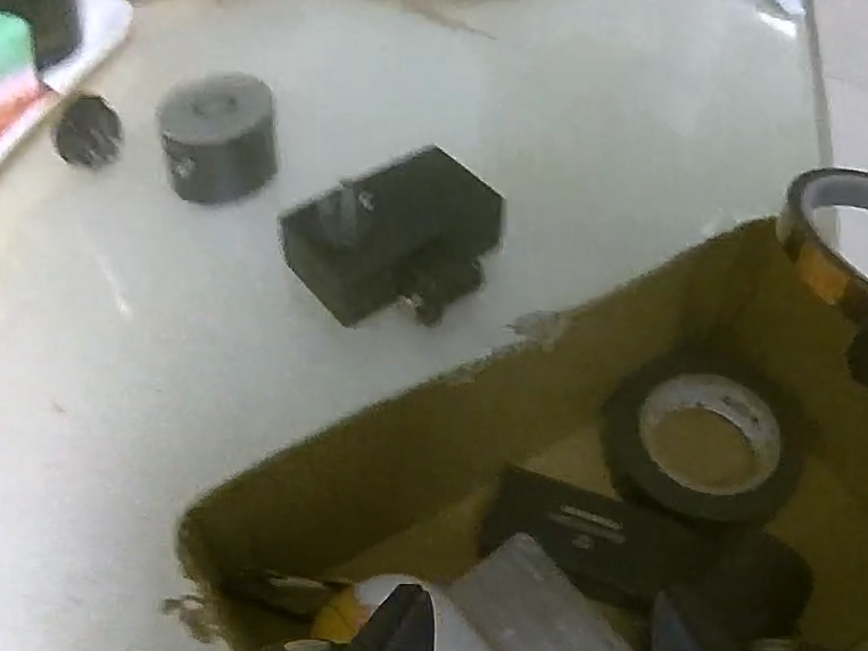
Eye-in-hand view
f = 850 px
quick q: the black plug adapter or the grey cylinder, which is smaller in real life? the grey cylinder
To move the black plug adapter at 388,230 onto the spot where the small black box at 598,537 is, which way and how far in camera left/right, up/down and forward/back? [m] right 0.082 meters, down 0.116 meters, back 0.064 meters
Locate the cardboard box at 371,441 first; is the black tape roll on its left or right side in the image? right
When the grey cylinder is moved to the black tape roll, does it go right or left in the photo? right
